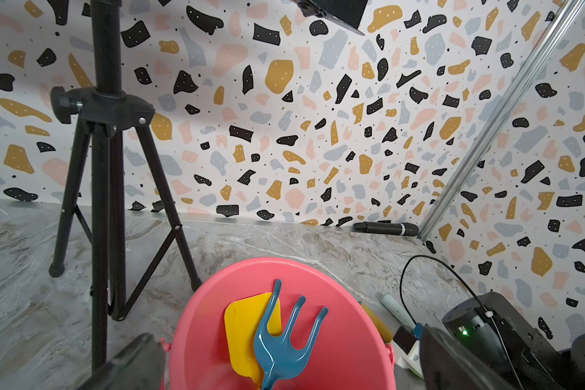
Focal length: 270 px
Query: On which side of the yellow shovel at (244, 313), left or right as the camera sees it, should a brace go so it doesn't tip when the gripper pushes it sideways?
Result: left
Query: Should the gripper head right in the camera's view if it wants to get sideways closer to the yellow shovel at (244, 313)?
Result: no
